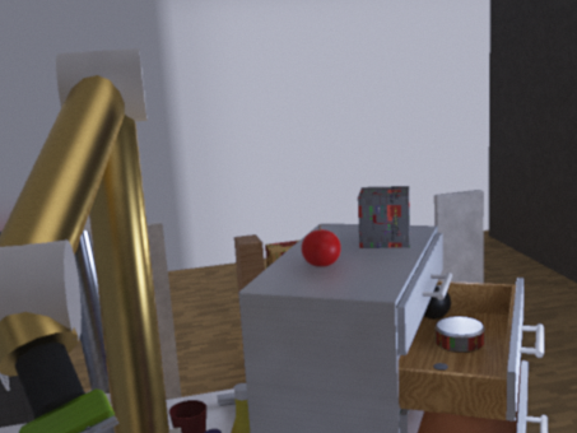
| the box @ (384, 217) distance from viewpoint (cm) | 125 |
| the spot at pixel (102, 184) distance from viewpoint (cm) | 101 |
| the spot at pixel (214, 414) distance from viewpoint (cm) | 159 |
| the can @ (460, 335) distance from viewpoint (cm) | 120 |
| the cup @ (190, 425) distance from viewpoint (cm) | 141 |
| the spot at pixel (116, 215) distance from viewpoint (cm) | 102 |
| lens-to-spot at pixel (506, 424) distance (cm) | 130 |
| line length the cup @ (190, 425) to the can @ (460, 335) (cm) | 58 |
